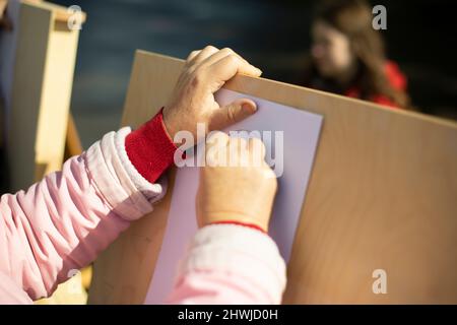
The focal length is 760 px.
Measured from the camera, the white paper sheet near (x=285, y=197) is 829 millimetres away.
Pixel (x=142, y=230) is more remote from the camera than the pink sleeve near (x=230, y=268) by 262 millimetres.
Looking through the camera, the red wristband near (x=150, y=148) is about 928 millimetres away.
The white paper sheet near (x=285, y=197) and the pink sleeve near (x=230, y=268) sit about 127 millimetres from each other.
Along the camera's viewing axis, pixel (x=178, y=152) is 937 millimetres out.
The 3D distance between pixel (x=271, y=85) and the red wristband near (x=150, y=148) comes to 176 millimetres.
From the look of it, pixel (x=271, y=85) is 851 millimetres from the camera.
